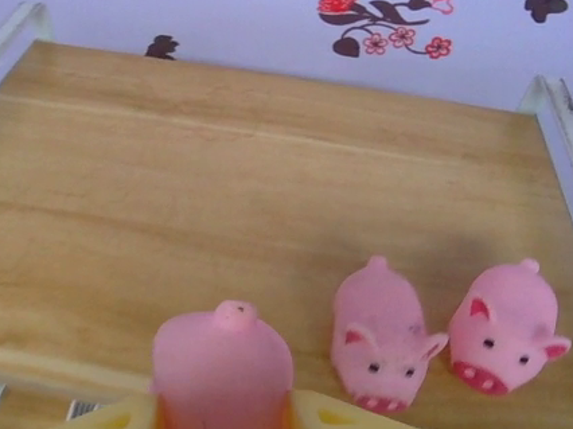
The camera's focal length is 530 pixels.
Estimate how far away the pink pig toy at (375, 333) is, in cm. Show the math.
Real size ≈ 4.3 cm
Edges: (341, 283), (416, 392)
Size in the image = √((416 − 341)² + (392 − 283)²) = 132 px
Distance from the camera = focal length × real size / size in the image = 530 × 4.3 / 132 = 17.3 cm
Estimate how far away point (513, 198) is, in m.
0.24
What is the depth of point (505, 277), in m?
0.18
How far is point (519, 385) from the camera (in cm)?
17.4
